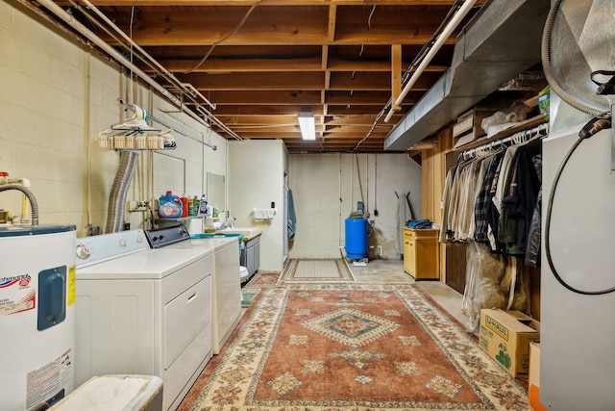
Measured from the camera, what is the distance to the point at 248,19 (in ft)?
7.02

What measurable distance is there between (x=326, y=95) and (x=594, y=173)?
283cm

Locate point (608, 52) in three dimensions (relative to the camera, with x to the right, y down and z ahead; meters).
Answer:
(1.07, -0.54, 1.01)

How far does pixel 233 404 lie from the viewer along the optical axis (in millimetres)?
1704

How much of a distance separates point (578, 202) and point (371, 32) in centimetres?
176

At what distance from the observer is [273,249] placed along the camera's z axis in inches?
202

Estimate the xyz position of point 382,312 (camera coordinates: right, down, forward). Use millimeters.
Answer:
(835, 1180, 3143)

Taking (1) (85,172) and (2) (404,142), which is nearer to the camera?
(1) (85,172)

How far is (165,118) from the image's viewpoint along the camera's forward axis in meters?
3.04

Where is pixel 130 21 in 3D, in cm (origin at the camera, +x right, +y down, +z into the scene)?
(-131, -136, 210)

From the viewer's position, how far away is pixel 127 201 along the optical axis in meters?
2.40

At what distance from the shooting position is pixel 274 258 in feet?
16.8

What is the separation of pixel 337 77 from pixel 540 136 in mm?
1866

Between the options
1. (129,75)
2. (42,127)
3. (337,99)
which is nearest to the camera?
(42,127)

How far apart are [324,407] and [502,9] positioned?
247 centimetres

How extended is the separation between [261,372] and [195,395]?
45 cm

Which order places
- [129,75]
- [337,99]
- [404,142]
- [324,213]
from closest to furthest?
[129,75]
[337,99]
[404,142]
[324,213]

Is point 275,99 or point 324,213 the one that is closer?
point 275,99

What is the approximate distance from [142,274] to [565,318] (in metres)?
1.91

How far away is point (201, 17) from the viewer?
2.14 meters

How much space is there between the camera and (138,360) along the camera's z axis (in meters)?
1.42

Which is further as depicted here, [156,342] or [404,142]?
[404,142]

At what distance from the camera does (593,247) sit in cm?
106
